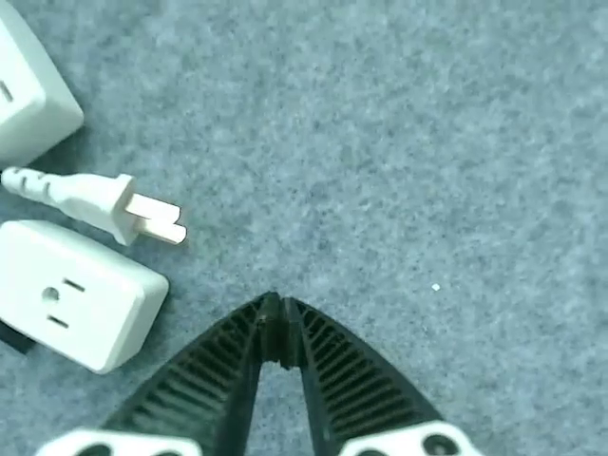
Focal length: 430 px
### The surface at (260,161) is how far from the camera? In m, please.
Around 0.143 meters

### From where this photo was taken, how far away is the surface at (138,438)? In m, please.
Around 0.075 meters

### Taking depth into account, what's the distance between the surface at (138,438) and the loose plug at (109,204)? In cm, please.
Around 7.3 centimeters

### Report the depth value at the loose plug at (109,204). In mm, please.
Around 126 millimeters

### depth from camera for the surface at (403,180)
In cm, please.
Around 13.9 centimeters

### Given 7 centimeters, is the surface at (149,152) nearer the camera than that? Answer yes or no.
No

